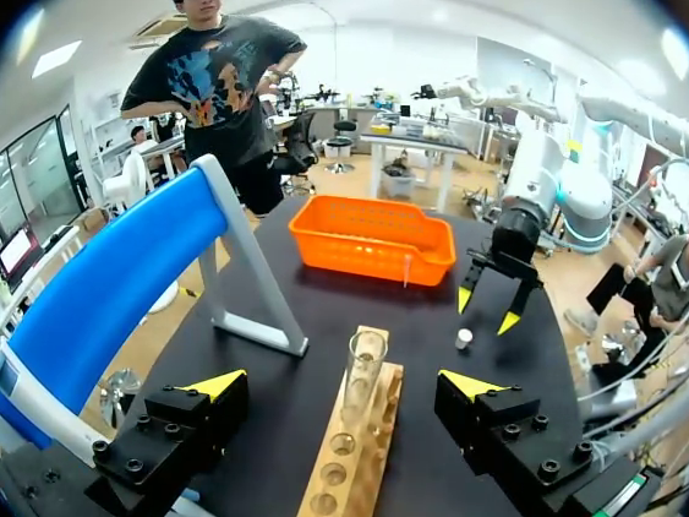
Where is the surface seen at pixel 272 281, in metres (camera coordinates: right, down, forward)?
(-0.085, 0.026, 0.296)

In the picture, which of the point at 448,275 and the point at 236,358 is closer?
the point at 236,358

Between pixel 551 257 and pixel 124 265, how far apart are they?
2.63 meters

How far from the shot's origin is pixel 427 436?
0.827 feet

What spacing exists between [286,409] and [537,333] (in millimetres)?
439

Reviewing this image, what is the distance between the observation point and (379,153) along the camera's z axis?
5.657 ft

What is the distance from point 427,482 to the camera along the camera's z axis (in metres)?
0.20

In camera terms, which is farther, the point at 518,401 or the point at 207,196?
the point at 207,196

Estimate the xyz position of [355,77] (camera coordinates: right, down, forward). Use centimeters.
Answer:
(22.1, -344.4, 406.8)

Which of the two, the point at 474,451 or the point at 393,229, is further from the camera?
the point at 393,229

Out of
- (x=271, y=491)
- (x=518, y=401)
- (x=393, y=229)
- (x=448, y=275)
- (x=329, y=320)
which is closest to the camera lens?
(x=518, y=401)

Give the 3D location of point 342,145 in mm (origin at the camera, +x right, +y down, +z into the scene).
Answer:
(-25, -1375, 2943)

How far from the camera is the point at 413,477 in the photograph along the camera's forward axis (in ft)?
0.69

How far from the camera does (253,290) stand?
1.478 feet

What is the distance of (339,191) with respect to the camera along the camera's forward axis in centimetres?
262.4

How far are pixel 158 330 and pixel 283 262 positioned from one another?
131.5 cm

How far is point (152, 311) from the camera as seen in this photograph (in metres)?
1.34

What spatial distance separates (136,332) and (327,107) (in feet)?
12.26

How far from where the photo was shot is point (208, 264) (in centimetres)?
29.8

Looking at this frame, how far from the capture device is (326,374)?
0.33 meters

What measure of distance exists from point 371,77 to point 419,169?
2357 millimetres

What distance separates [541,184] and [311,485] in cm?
49.2

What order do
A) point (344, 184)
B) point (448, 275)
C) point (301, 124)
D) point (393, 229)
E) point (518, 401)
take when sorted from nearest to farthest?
point (518, 401) → point (448, 275) → point (393, 229) → point (301, 124) → point (344, 184)
